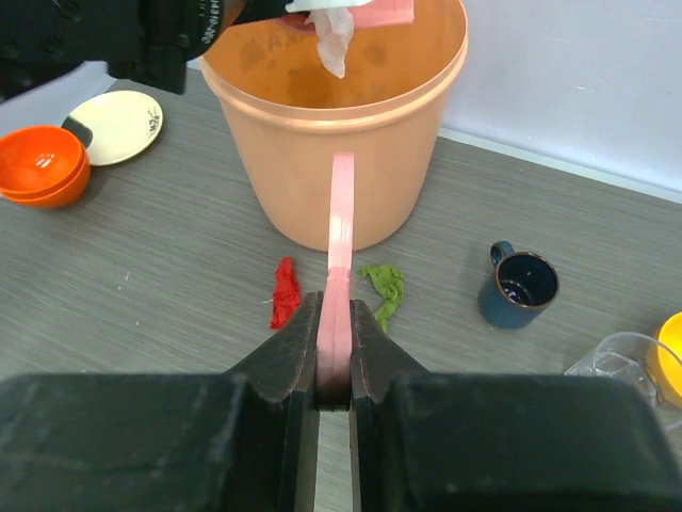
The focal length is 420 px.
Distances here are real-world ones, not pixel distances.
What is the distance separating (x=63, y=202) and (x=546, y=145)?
67.2cm

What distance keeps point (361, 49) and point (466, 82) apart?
170mm

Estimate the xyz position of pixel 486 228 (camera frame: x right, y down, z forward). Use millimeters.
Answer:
(185, -34, 536)

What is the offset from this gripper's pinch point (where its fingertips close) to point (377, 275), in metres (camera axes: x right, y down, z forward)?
(0.044, 0.006, 0.341)

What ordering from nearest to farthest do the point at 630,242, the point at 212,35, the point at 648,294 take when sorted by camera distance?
the point at 212,35
the point at 648,294
the point at 630,242

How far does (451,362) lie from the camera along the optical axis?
455mm

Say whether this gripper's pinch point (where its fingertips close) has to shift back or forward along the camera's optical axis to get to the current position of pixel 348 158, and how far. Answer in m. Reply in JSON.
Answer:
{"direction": "forward", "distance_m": 0.036}

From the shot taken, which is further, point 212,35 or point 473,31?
point 473,31

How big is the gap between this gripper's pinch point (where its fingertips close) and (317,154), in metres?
0.217

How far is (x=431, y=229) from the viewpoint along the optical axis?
0.536 m

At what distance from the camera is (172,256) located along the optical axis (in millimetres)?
525

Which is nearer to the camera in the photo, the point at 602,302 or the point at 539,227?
the point at 602,302

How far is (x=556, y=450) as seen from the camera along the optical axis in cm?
3.1

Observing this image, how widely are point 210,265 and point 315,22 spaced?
31.5 centimetres

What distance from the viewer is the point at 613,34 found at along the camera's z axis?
0.456 meters

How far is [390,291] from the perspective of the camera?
48.4cm

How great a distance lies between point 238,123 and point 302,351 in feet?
0.990

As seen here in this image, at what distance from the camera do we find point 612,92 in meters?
0.508

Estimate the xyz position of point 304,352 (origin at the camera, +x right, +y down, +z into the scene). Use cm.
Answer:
(-0.9, 2.1, 9.3)

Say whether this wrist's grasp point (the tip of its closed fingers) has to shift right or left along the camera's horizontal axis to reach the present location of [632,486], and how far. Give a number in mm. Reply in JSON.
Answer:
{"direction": "right", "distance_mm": 23}

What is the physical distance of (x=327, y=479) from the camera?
40.2cm

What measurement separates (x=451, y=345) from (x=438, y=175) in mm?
240

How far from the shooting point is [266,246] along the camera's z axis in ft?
1.736

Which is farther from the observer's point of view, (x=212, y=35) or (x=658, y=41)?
(x=658, y=41)

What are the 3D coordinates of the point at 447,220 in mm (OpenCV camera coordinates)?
(136, -46, 543)

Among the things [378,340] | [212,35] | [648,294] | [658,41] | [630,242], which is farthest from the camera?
[630,242]

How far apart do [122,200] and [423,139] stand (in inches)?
16.65
